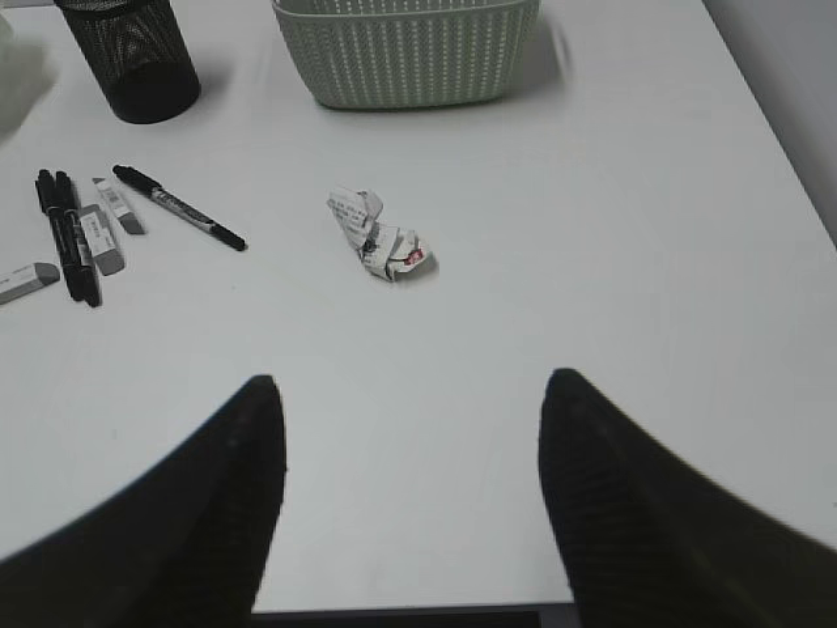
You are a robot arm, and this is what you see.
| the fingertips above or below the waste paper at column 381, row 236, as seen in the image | Below |
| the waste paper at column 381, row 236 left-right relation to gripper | Left |
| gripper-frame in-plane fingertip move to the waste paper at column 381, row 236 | Left by 1.7 cm, down by 7.0 cm |
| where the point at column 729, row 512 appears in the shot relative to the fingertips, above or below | Below |
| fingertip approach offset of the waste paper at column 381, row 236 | 30.2 cm |
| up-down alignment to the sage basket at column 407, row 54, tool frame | Up by 3.5 cm |
